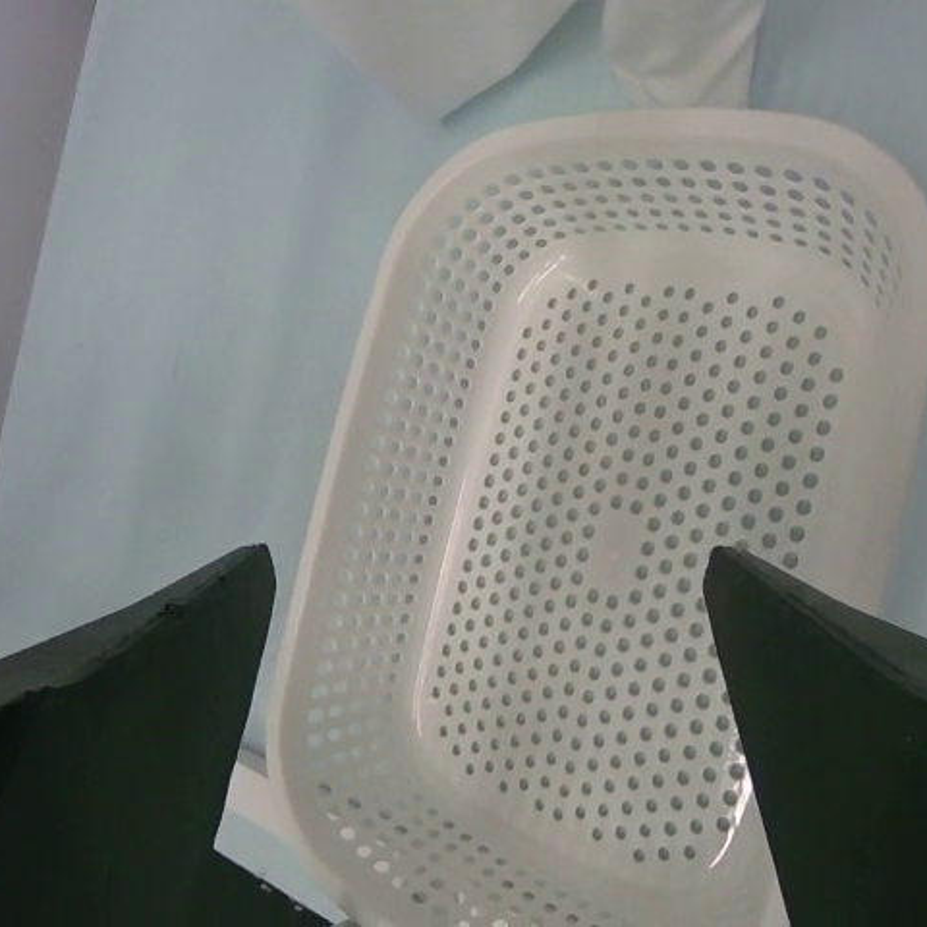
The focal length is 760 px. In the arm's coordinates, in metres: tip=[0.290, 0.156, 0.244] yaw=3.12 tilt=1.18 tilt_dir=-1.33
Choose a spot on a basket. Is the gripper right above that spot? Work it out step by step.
Basket: pixel (649, 333)
Spot straight below the gripper: (756, 595)
Gap right in the picture ≈ -0.040 m
Gap up in the picture ≈ 0.130 m
Picture right, in the arm's axes = (cos(yaw), sin(yaw)) = (cos(3.12), sin(3.12)) = (-1.000, 0.022)
Picture up, in the arm's axes = (-sin(yaw), cos(yaw)) = (-0.022, -1.000)
Move = gap right * picture right + gap up * picture up = -0.040 * (-1.000, 0.022) + 0.130 * (-0.022, -1.000) = (0.037, -0.131) m
Goal = tip + move = (0.290, 0.156) + (0.037, -0.131) = (0.327, 0.025) m
Distance to move = sqrt(0.037^2 + (-0.131)^2) = 0.136 m
Lined up (within 0.02 m)? 0.136 >= 0.02, so no
